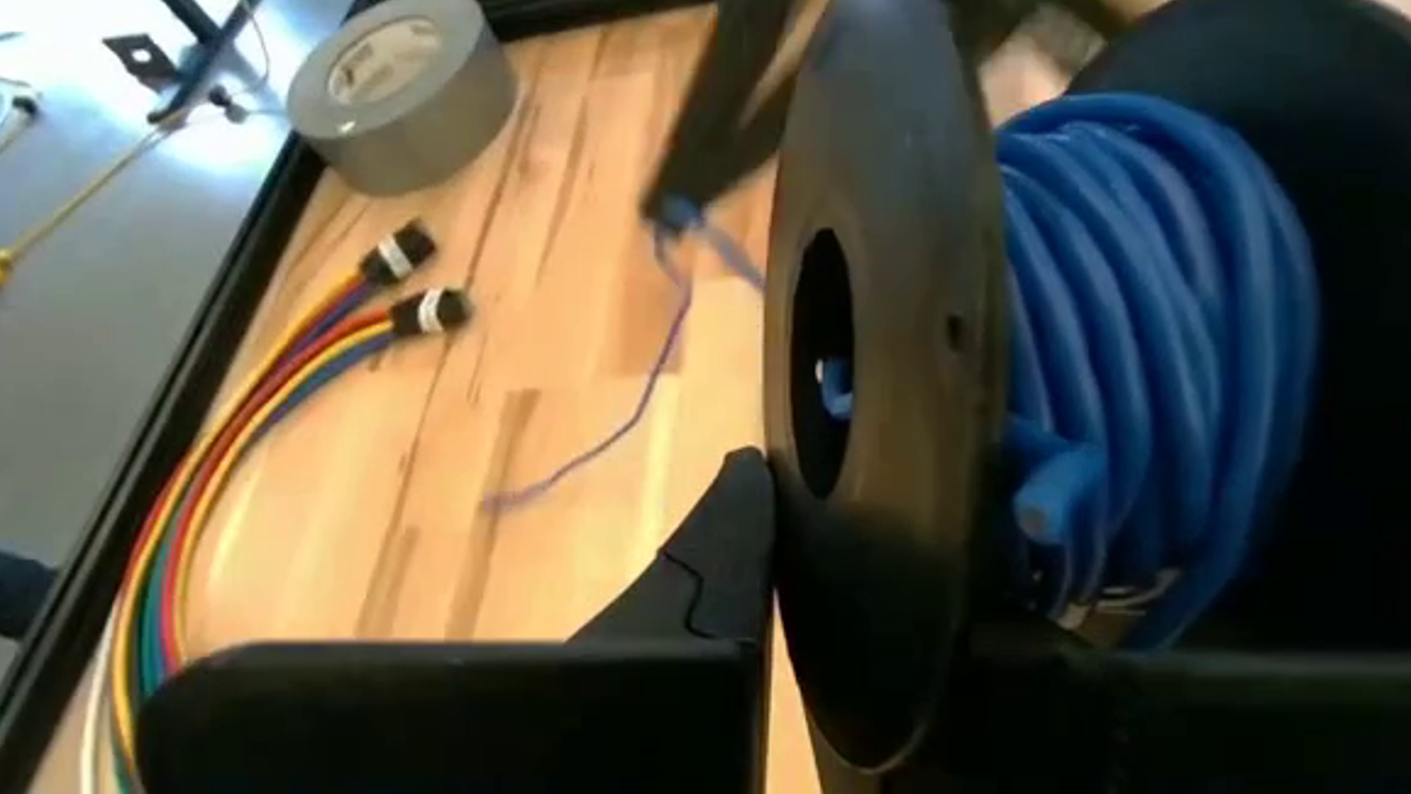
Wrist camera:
If the black flanged reel at (1277, 52) stays put, which way does the tape roll at (404, 84) go to reach it, right or left?
Right
Seen from the camera, does the tape roll at (404, 84) appear closer or farther than the black flanged reel at (1277, 52)?
Farther
So the gripper opens to 10 inches. Is the tape roll at (404, 84) too wide for it?
No
